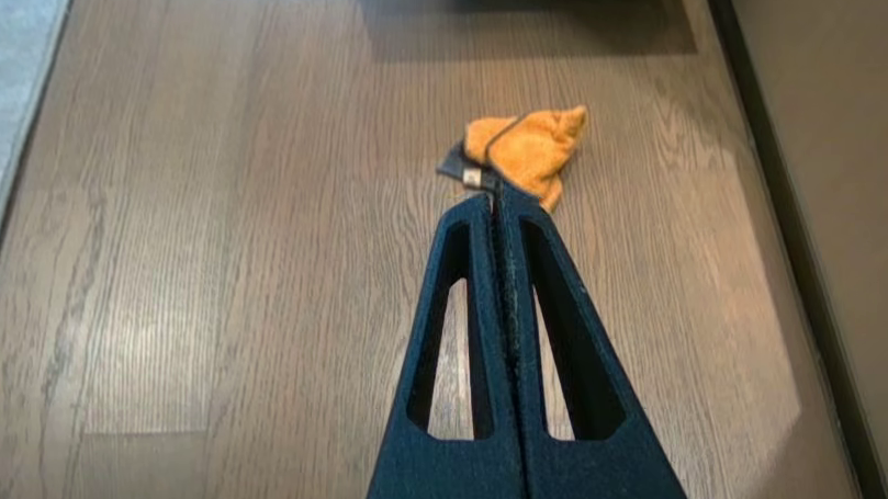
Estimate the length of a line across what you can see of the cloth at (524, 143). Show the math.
Physical span ≈ 13.2 cm
Opposite edges: (468, 123), (570, 160)
Span in the image = √((570 − 468)² + (160 − 123)²) = 109 px
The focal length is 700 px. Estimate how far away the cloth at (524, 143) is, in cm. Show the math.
Depth = focal length × physical span / span in the image = 700 × 13.2 / 109 = 84.8 cm
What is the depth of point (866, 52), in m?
0.646
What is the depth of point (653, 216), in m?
0.826
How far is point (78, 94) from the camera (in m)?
0.924
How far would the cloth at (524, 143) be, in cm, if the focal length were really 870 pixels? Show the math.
Depth = focal length × physical span / span in the image = 870 × 13.2 / 109 = 105.4 cm
